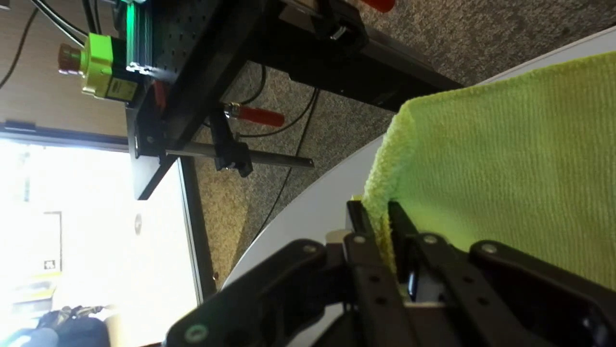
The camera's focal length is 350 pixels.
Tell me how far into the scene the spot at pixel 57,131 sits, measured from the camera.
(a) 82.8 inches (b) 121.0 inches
a
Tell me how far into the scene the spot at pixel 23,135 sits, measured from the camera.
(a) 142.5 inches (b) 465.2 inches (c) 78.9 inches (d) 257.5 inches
c
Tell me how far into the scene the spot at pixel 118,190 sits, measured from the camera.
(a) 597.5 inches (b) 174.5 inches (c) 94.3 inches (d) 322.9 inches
c
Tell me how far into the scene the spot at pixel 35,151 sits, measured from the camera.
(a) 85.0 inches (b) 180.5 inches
a
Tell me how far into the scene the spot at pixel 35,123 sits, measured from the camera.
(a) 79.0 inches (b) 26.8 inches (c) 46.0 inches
a
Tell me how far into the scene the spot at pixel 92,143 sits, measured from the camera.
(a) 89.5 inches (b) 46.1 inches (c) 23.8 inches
a
